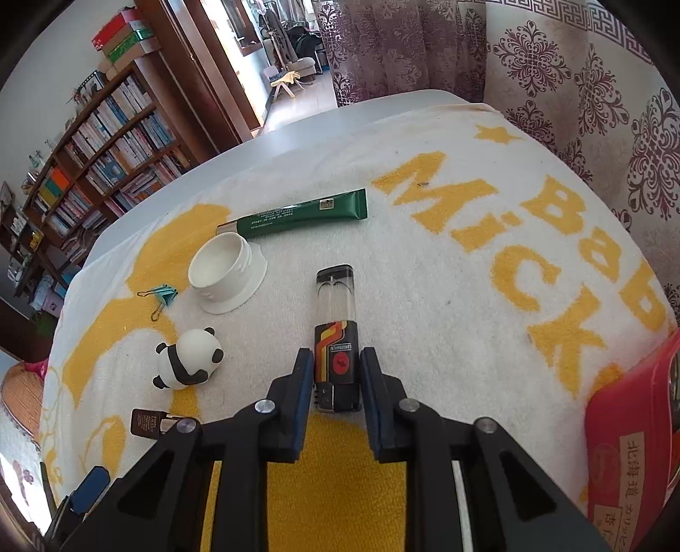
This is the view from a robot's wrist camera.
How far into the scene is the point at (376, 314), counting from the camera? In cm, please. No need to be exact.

Around 14 centimeters

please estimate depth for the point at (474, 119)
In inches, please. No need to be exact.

Around 9 inches

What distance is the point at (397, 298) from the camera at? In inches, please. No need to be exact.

Around 6 inches

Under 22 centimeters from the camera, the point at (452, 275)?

Yes

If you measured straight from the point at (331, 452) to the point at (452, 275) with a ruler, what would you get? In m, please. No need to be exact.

Around 0.11 meters

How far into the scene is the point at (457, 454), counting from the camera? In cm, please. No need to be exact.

Around 6 centimeters

